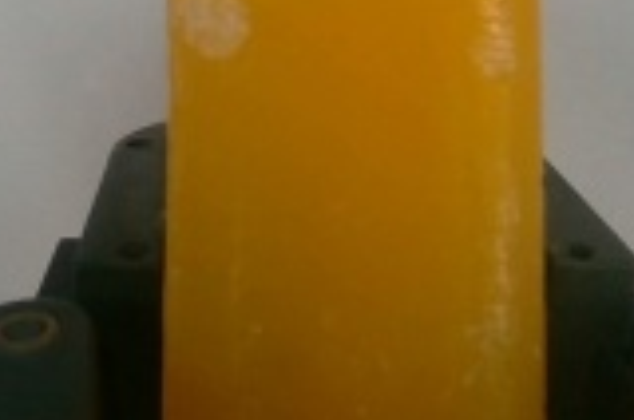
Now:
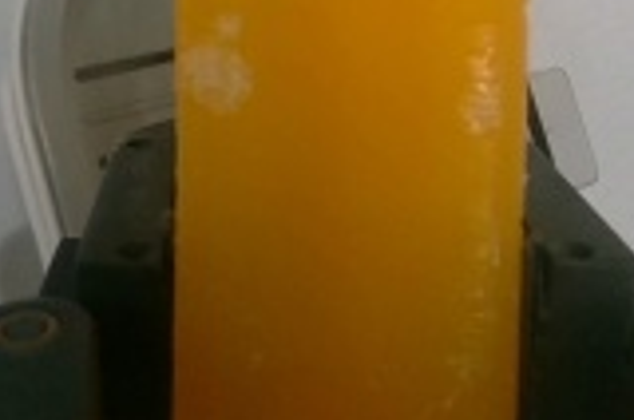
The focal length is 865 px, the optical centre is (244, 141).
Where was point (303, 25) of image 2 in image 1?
moved
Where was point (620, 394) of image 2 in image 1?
on the gripper
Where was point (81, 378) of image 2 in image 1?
on the gripper
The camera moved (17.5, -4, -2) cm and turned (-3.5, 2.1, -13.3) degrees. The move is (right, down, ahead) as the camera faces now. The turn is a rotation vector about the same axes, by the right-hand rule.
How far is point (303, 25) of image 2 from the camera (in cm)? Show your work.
Match in image 1: it moved, so can't triangulate
Depth ~ 6.9 cm
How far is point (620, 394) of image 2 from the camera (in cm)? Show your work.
Match in image 1: it moves with the camera, so can't triangulate
Depth ~ 7.6 cm
